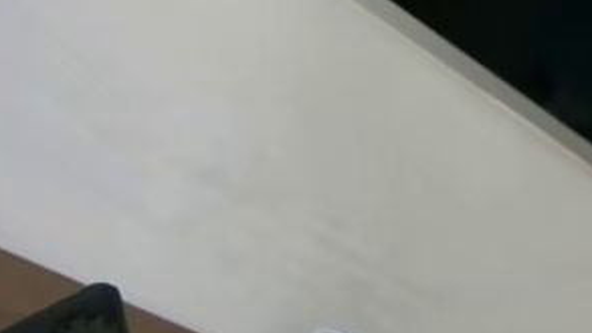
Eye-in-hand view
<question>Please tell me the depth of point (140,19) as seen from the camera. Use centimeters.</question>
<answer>Close to 59.4 cm.</answer>
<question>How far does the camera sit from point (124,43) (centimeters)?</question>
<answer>It's about 60.0 cm away.</answer>
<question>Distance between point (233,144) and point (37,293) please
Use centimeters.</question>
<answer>Looks like 20.0 cm.</answer>
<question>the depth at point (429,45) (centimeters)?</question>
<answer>The depth is 62.5 cm.</answer>
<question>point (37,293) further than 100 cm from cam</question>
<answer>No</answer>
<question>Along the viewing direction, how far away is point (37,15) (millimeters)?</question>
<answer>Its depth is about 587 mm.</answer>
